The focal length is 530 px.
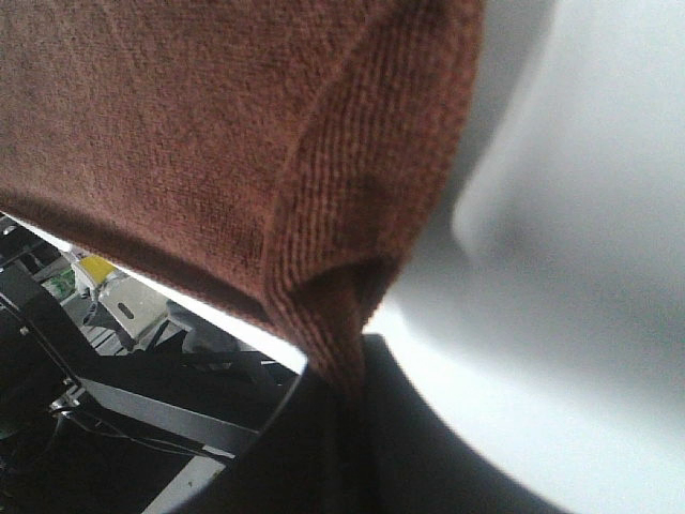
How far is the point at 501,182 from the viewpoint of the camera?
9.6cm

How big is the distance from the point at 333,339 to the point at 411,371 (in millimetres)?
54

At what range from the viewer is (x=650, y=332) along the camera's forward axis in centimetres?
9.6

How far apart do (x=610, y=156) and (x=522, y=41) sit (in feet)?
0.07

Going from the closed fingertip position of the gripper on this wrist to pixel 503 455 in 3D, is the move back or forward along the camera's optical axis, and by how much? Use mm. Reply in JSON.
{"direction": "forward", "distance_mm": 35}

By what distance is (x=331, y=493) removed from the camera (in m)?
0.07

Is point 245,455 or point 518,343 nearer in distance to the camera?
point 245,455

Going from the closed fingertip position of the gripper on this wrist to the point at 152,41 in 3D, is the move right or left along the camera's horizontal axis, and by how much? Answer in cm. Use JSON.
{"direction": "left", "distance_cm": 4.7}

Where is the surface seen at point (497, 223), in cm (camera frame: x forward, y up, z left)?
(10.3, 0.3, -3.0)

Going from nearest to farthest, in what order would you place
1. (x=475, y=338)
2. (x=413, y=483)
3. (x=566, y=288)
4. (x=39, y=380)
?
(x=413, y=483), (x=566, y=288), (x=475, y=338), (x=39, y=380)

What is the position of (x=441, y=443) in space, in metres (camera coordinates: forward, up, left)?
(0.076, -0.029, -0.014)

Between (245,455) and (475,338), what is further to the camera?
(475,338)

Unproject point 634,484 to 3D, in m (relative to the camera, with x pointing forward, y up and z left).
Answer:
(0.125, -0.057, -0.068)

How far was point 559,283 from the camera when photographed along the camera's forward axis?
102 mm

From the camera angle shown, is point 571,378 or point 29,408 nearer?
point 571,378

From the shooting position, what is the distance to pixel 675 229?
8.1 centimetres

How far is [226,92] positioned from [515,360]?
0.302 ft

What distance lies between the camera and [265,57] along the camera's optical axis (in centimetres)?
11.3

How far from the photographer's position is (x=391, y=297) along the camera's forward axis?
14.1cm

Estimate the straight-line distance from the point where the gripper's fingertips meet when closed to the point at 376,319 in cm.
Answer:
3.5

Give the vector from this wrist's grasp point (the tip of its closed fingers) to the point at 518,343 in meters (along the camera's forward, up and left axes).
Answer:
(0.000, 0.008, -0.039)

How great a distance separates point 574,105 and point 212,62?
0.08 m

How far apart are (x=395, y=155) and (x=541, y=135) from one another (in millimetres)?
27

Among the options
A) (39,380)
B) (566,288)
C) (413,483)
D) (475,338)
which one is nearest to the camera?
(413,483)

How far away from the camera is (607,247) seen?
9.1 cm

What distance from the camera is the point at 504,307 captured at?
116 mm

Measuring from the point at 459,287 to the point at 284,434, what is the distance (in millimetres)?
58
